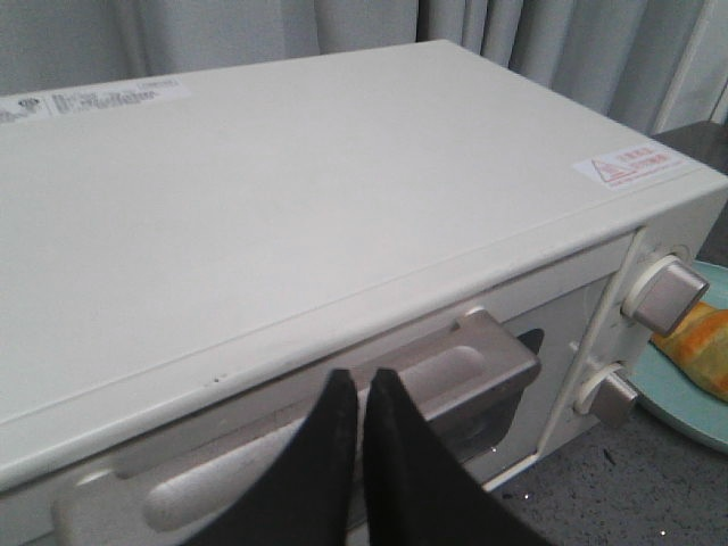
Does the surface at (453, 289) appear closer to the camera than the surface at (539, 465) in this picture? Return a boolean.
True
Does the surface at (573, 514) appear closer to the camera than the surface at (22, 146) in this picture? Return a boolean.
False
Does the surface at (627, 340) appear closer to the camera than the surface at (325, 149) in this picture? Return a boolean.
False
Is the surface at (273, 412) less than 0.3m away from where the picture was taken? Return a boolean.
True
